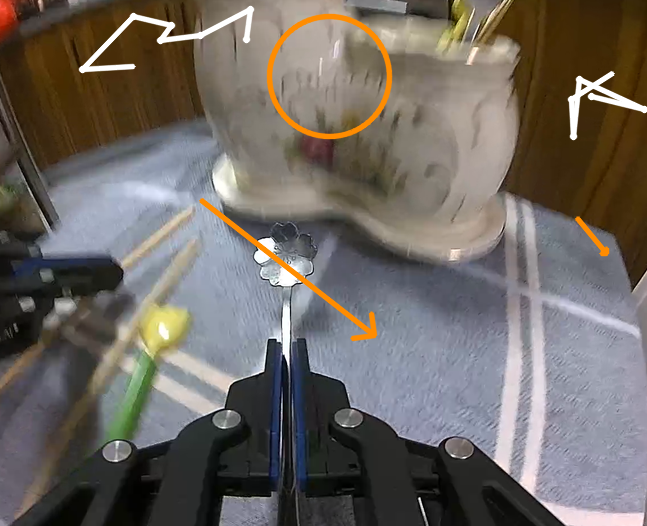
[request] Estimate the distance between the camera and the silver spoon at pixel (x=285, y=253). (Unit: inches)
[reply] Around 5.9 inches.
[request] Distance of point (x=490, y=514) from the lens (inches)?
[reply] Around 1.9 inches.
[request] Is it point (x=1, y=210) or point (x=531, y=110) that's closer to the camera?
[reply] Point (x=531, y=110).
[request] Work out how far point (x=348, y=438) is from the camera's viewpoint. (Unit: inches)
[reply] Around 2.9 inches.
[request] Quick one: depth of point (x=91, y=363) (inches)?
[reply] Around 5.7 inches.
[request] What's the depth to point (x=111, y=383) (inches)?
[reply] Around 5.5 inches.
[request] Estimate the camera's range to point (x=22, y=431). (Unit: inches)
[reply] Around 4.4 inches.
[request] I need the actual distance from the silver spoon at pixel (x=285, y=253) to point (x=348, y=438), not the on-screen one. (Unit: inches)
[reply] Around 3.6 inches.
